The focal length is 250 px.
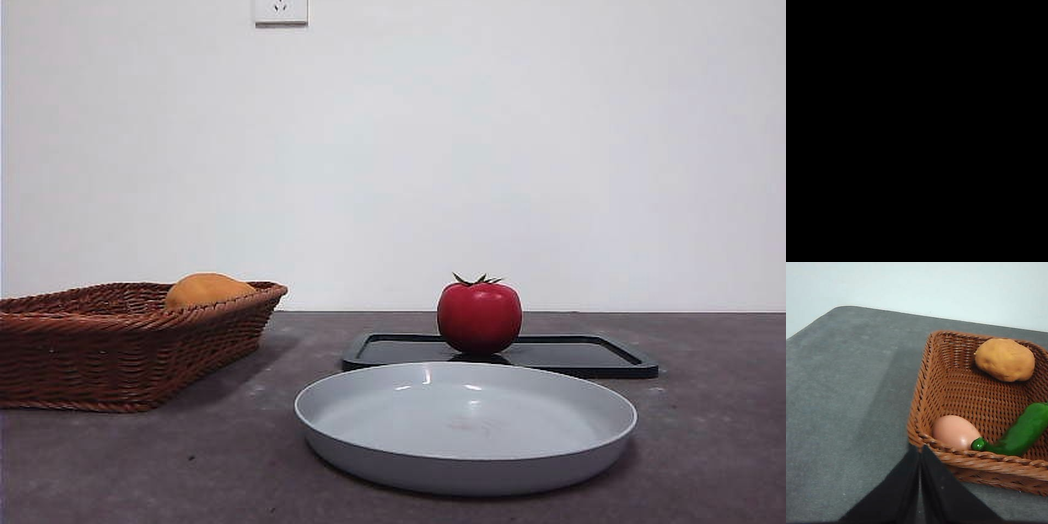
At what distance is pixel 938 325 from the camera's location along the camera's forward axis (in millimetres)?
653

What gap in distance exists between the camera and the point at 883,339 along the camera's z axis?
533mm

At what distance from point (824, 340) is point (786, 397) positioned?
0.195m

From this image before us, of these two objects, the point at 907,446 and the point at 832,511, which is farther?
the point at 907,446

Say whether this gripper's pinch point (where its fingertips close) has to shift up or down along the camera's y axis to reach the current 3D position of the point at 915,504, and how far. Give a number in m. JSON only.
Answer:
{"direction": "down", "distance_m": 0.018}

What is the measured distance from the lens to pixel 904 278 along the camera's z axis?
661 mm

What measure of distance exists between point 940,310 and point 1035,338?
0.263 metres

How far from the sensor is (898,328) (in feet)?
1.971

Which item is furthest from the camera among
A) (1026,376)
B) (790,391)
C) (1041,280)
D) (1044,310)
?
(1044,310)

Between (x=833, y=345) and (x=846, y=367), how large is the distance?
8.9cm

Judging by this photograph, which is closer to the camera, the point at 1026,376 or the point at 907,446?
the point at 907,446

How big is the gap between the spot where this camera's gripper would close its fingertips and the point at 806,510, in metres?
0.145

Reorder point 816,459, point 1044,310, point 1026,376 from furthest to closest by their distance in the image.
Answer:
point 1044,310 > point 1026,376 > point 816,459

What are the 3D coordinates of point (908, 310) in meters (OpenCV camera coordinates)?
(-0.024, -0.235, 0.706)

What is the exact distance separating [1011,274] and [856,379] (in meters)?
0.498

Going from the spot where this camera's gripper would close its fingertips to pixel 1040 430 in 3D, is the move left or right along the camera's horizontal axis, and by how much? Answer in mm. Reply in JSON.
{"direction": "right", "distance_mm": 134}

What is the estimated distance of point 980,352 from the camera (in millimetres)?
385

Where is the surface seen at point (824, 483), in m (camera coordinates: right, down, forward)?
(-0.086, 0.084, 0.231)

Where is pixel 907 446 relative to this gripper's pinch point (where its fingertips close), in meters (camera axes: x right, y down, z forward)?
(-0.013, 0.031, 0.158)

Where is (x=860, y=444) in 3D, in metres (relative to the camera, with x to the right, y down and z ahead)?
(-0.063, 0.057, 0.276)

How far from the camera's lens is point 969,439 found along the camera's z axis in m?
0.233

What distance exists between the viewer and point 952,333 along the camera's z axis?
430 millimetres

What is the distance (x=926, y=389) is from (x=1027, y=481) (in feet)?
0.433

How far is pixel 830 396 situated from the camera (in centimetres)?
34.4

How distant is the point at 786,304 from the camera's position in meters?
0.719

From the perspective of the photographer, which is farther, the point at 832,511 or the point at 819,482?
the point at 819,482

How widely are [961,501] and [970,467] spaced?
0.415ft
